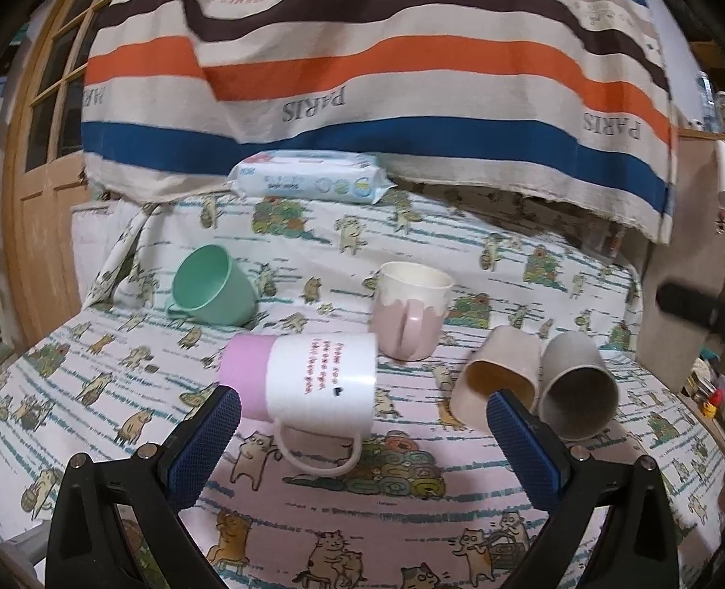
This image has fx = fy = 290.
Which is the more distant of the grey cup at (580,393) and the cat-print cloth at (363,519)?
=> grey cup
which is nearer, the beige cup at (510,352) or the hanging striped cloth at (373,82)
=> beige cup
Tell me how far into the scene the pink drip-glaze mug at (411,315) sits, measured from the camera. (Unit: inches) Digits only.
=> 10.7
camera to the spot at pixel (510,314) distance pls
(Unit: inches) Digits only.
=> 17.0
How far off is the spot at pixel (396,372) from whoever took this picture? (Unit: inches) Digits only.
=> 11.7
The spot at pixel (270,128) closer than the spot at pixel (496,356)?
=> no
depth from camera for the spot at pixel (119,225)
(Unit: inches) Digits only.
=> 12.9
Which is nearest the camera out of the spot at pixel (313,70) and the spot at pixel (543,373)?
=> spot at pixel (543,373)
